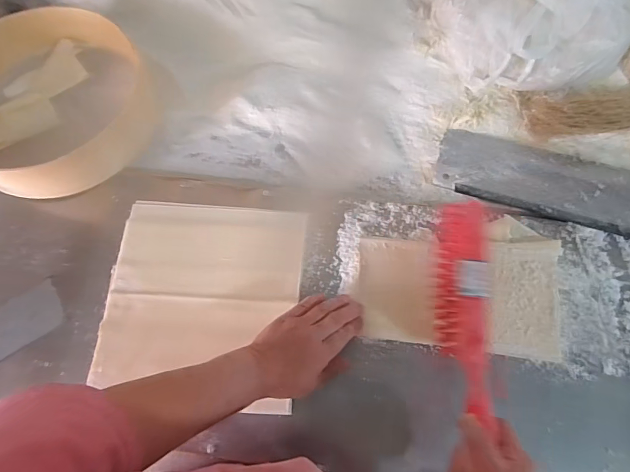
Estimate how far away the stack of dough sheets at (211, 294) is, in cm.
53.6
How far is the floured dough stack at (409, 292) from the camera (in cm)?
53.3
